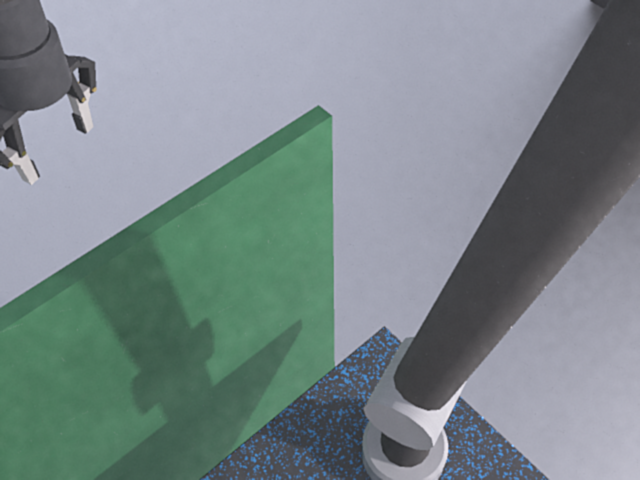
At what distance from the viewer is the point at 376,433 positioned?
731 mm

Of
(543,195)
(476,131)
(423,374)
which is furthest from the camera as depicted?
(476,131)

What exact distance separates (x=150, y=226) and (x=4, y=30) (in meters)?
0.188

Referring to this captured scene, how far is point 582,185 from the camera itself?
1.027 feet

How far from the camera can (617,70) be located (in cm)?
26.5

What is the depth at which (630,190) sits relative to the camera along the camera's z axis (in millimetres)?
1832

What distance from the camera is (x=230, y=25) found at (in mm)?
2255

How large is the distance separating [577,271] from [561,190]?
146.4 centimetres

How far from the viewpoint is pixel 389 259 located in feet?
5.656

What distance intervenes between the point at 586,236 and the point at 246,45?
1.969 metres

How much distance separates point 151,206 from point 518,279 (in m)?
1.549

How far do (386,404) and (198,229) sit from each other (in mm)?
227

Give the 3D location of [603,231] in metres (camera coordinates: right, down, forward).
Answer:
(0.701, -0.021, 1.759)

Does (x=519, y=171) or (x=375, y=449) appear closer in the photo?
(x=519, y=171)

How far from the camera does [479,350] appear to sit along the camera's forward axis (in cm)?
47.3

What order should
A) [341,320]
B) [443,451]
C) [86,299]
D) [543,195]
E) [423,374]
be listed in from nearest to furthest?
1. [543,195]
2. [423,374]
3. [86,299]
4. [443,451]
5. [341,320]

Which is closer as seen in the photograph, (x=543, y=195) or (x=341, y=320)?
(x=543, y=195)

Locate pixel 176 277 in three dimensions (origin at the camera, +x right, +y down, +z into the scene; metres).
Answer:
(-0.135, 0.035, 0.667)

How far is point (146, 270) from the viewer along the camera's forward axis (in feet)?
2.063

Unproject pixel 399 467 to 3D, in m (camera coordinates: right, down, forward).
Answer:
(0.079, 0.227, 0.710)

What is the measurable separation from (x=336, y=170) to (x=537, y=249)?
1.545 m

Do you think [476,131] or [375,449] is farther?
[476,131]

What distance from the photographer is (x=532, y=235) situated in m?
0.354
